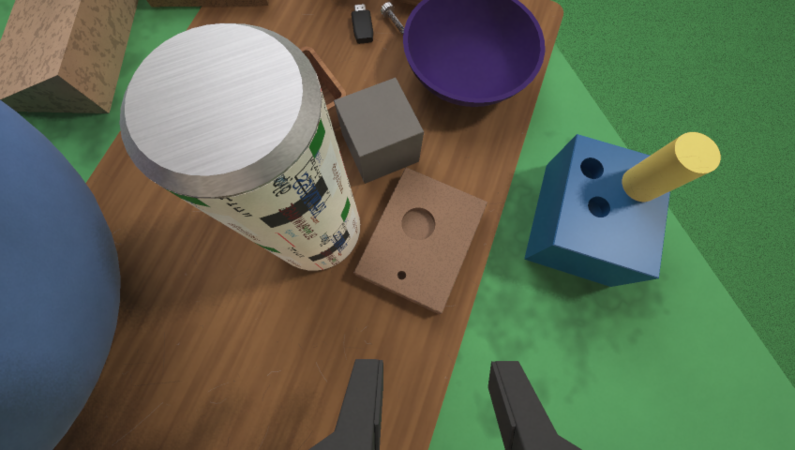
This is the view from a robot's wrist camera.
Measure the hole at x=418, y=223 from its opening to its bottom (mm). approx. 5 millimeters
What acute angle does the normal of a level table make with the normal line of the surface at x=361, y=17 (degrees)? approx. 0 deg
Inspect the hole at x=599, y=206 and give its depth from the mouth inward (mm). approx. 8 millimeters
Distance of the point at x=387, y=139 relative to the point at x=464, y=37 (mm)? approx. 118 millimeters
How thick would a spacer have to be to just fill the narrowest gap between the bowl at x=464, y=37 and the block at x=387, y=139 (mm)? approx. 16 millimeters
